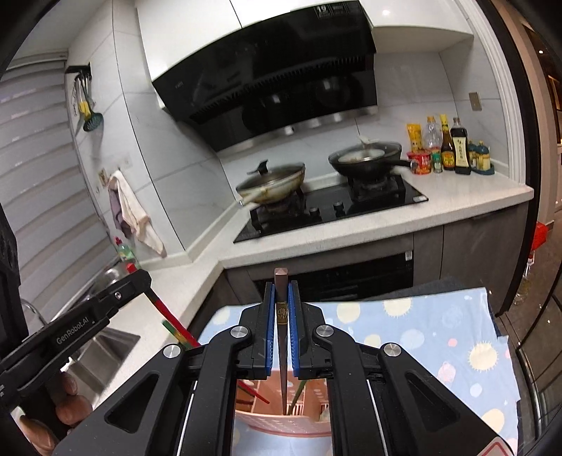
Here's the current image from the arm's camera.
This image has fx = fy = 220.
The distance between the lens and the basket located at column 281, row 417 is 175 millimeters.
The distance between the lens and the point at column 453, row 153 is 733 millimeters.
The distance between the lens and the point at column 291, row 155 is 1132 millimeters.
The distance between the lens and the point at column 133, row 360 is 394 millimeters.
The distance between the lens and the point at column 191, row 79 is 658 millimeters.
